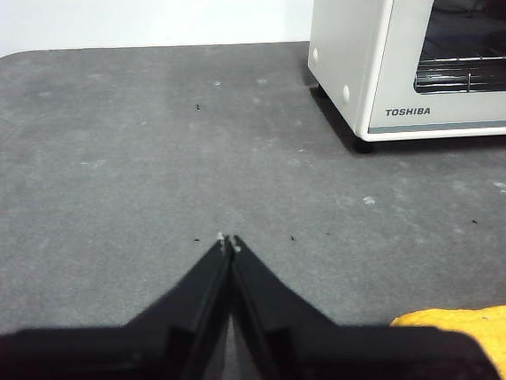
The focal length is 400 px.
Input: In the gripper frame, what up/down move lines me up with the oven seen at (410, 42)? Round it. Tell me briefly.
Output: Go 2 inches up.
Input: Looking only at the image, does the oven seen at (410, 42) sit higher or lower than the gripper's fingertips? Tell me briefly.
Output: The oven seen at (410, 42) is higher in the image.
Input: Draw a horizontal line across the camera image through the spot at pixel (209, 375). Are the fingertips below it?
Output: No.
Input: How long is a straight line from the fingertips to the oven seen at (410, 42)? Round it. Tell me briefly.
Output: About 11 inches.
